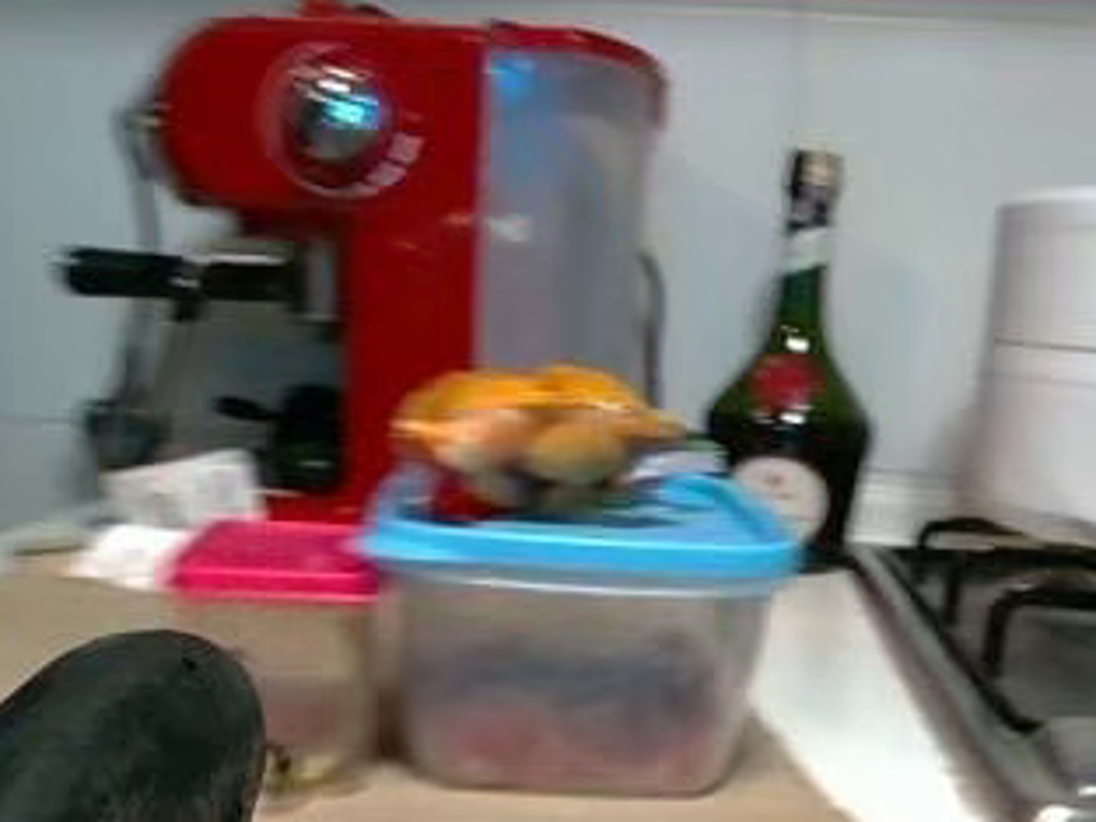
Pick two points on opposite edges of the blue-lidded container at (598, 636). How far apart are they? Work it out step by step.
True size ≈ 10.4 cm
Opposite edges: (400, 636), (761, 636)
Size in the image = 761 − 400 = 361 px
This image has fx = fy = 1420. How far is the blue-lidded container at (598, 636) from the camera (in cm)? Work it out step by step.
Depth = focal length × true size / size in the image = 1420 × 10.4 / 361 = 40.9 cm
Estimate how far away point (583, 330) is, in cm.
72.1
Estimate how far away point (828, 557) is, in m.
0.809
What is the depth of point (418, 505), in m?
0.425
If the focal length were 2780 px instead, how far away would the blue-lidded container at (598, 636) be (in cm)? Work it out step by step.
Depth = focal length × true size / size in the image = 2780 × 10.4 / 361 = 80.1 cm
